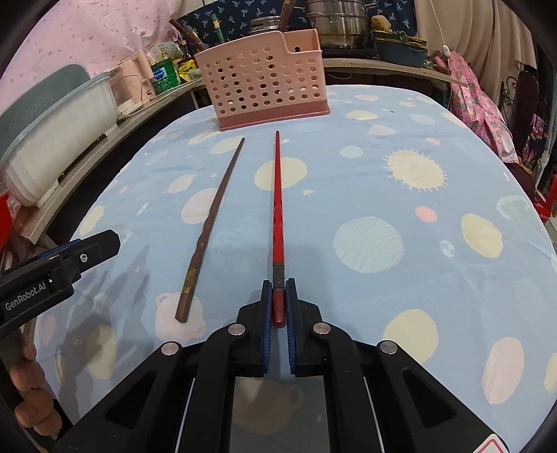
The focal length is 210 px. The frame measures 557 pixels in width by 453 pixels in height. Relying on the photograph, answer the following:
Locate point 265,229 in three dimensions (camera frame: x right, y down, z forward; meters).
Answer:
(-0.011, -0.004, 0.165)

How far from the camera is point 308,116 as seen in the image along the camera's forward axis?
0.954 ft

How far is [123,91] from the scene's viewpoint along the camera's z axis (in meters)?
0.526

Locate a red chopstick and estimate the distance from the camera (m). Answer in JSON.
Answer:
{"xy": [277, 208], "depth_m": 0.167}

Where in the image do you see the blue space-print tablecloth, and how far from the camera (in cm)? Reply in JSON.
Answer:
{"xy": [383, 174], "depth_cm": 17.9}

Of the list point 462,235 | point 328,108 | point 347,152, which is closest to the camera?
point 462,235

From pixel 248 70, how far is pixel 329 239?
0.269 meters

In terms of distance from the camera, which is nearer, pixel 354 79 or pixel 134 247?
pixel 134 247

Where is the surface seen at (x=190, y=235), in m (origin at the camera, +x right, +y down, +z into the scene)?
(-0.078, 0.001, 0.178)

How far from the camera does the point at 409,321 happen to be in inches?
3.92

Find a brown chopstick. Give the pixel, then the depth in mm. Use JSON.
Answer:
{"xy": [209, 222], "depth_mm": 179}

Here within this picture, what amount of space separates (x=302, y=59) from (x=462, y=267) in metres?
0.308

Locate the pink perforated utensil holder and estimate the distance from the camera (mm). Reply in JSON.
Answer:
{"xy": [264, 83], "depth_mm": 261}

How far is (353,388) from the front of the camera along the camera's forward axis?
0.047 m

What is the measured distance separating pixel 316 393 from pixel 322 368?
0.145 ft

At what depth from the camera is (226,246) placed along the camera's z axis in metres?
0.162

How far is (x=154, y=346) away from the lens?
0.385ft

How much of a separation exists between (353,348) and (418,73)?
897 millimetres

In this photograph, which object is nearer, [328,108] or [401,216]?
[401,216]

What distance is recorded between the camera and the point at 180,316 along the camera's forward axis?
126mm

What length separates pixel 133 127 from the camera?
408mm
